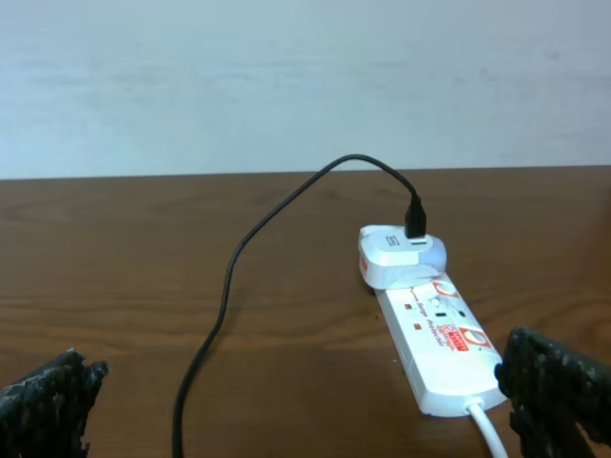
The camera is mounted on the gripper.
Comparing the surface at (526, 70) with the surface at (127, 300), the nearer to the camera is the surface at (127, 300).
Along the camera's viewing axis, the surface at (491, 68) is 57.1 centimetres out.
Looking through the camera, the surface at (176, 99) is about 55.7 centimetres away.
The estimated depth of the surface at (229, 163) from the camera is 61.4 centimetres.
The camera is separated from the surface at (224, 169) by 61.9 centimetres.
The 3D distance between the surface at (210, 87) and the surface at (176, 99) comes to 5.1 centimetres.
